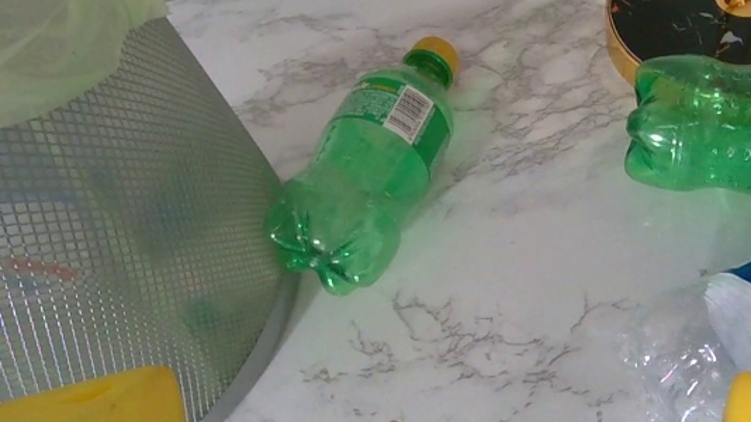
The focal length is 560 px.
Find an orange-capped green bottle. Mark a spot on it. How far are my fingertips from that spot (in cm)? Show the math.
Where the fingertips would meet: at (453, 399), depth ≈ 9.3 cm
Orange-capped green bottle: at (373, 175), depth ≈ 26.0 cm
Ahead = object depth − fingertip depth = 26.0 − 9.3 = 16.7 cm
Right of the fingertips ≈ -3.6 cm
Down from the fingertips ≈ -4.1 cm
Total distance = √(ahead² + right² + down²) = √(16.7² + (-3.6)² + (-4.1)²) = 17.6 cm
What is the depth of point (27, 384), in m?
0.18
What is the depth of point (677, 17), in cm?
31.0
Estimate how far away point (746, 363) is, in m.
0.18
